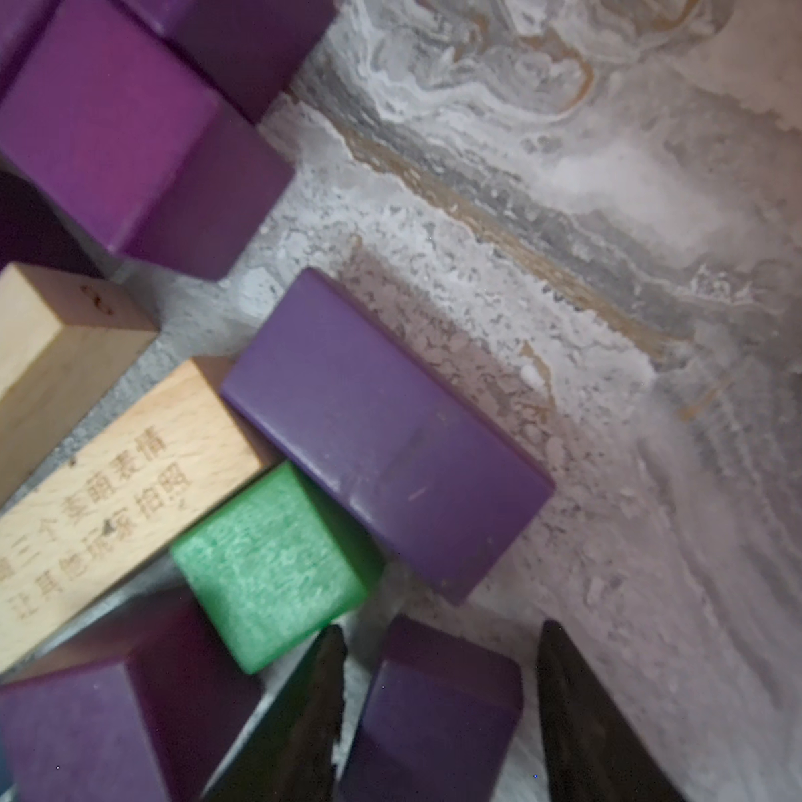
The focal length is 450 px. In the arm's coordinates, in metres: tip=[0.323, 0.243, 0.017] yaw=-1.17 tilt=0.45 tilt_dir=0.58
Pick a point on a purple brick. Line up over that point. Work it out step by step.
Purple brick: at (434, 714)
Going straight down, the gripper lands at: (436, 650)
Gap right in the picture ≈ 0.001 m
Gap up in the picture ≈ -0.004 m
Picture right, in the arm's axes = (cos(yaw), sin(yaw)) = (cos(-1.17), sin(-1.17)) = (0.390, -0.921)
Picture up, in the arm's axes = (-sin(yaw), cos(yaw)) = (0.921, 0.390)
Move = gap right × picture right + gap up × picture up = 0.001 × (0.390, -0.921) + (-0.004) × (0.921, 0.390) = (-0.003, -0.002) m
Goal = tip + move = (0.323, 0.243) + (-0.003, -0.002) = (0.320, 0.241) m
Distance to move = √((-0.003)² + (-0.002)²) = 0.004 m
Lined up to begin with (within 0.02 m)? 0.004 < 0.02, so yes
